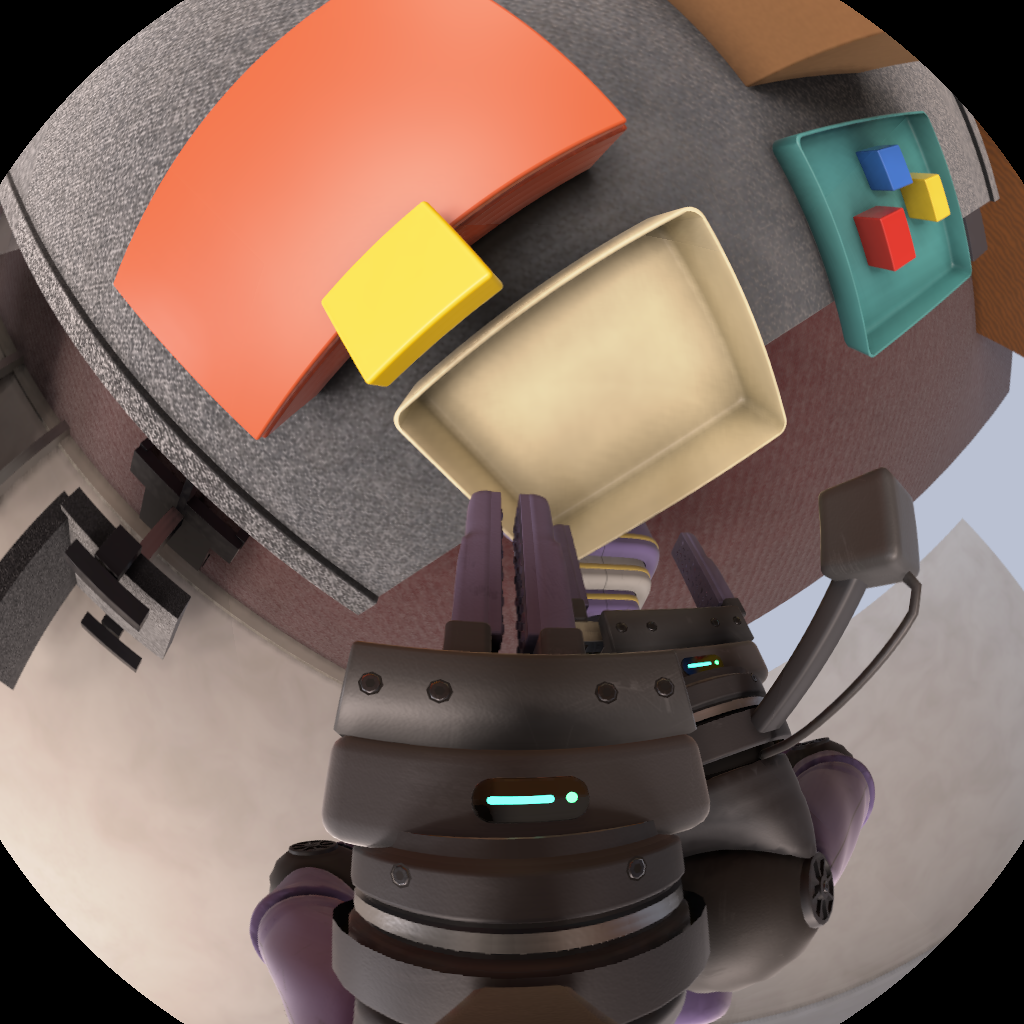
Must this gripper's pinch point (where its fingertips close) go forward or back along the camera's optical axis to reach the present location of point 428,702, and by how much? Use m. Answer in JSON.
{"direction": "back", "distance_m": 0.072}

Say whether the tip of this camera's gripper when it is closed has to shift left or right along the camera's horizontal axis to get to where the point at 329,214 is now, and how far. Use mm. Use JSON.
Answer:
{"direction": "left", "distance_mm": 80}

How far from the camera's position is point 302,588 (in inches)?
56.43

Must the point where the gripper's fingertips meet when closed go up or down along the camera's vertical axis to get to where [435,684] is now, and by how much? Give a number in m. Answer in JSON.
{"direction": "down", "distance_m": 0.032}

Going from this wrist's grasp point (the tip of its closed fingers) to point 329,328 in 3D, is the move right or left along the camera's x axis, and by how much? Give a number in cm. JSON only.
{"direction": "left", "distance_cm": 8.5}

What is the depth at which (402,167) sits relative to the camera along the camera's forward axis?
0.334 feet

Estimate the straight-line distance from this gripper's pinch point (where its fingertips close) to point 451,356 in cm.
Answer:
13.1

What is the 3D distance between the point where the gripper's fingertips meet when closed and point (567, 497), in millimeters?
187

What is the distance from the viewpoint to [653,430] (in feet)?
0.900

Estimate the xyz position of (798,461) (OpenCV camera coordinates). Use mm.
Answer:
(1115, -196, 1114)

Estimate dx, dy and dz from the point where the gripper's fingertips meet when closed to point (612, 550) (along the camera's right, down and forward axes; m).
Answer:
(0.181, 0.069, 0.505)

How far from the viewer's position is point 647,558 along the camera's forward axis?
25.64 inches

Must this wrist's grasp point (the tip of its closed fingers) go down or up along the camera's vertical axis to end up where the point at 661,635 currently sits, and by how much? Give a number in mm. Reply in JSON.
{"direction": "down", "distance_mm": 47}

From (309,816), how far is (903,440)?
3422 millimetres

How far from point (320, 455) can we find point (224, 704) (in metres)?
1.744

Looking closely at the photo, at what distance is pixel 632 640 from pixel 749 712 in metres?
0.051

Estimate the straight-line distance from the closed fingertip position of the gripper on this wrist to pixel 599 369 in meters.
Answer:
0.167

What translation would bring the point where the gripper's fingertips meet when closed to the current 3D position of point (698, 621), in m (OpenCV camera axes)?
(0.078, 0.046, 0.002)

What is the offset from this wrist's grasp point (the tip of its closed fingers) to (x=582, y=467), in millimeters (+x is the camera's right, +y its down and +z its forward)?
(59, -36, 163)

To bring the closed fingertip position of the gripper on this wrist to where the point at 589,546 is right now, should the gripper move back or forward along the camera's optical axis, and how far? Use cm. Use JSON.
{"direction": "forward", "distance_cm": 14.5}
